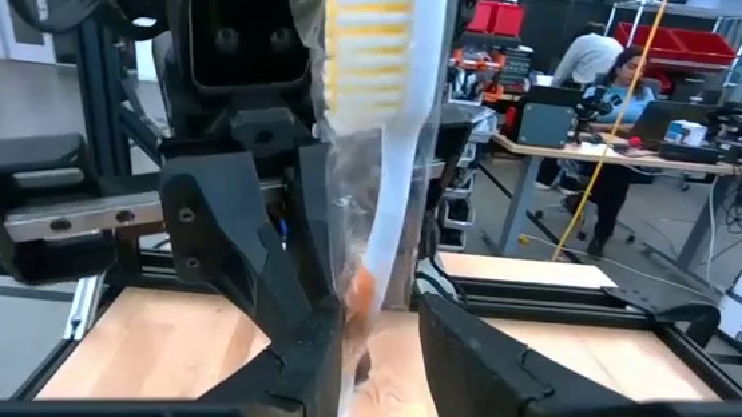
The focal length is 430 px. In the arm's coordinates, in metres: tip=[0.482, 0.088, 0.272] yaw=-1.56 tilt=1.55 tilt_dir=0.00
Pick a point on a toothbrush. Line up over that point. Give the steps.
Toothbrush: pixel (384, 28)
Spot straight below the gripper: (379, 310)
Offset right in the picture ≈ -0.007 m
Offset up in the picture ≈ 0.002 m
Picture right, in the arm's axes = (cos(yaw), sin(yaw)) = (cos(-1.56), sin(-1.56)) = (0.011, -1.000)
Picture up, in the arm's axes = (-sin(yaw), cos(yaw)) = (1.000, 0.011)
Move = offset right × picture right + offset up × picture up = -0.007 × (0.011, -1.000) + 0.002 × (1.000, 0.011) = (0.002, 0.007) m
Goal = tip + move = (0.482, 0.088) + (0.002, 0.007) = (0.484, 0.095) m
Distance to move = √(0.002² + 0.007²) = 0.007 m
Lined up already (within 0.02 m)? 0.007 < 0.02, so yes
